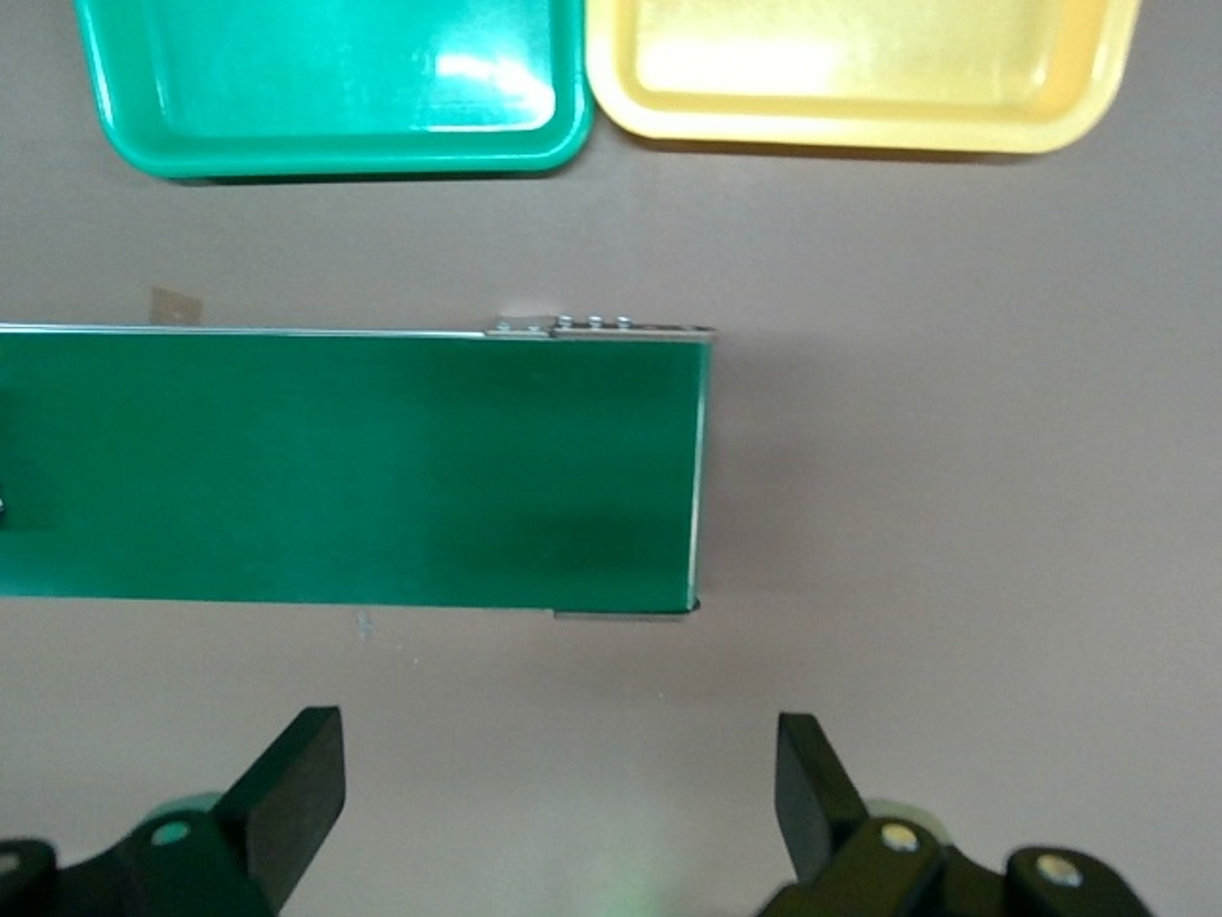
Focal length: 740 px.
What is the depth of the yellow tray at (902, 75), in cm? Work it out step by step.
True span ≈ 26.2 cm
Edge pixels: (590, 76), (1119, 76)
Span in the image = 1119 - 590 = 529 px
Depth = focal length * true span / span in the image = 740 * 26.2 / 529 = 36.7 cm
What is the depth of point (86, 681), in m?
0.509
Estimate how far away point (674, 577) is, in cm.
40.8
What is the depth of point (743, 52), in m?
0.385
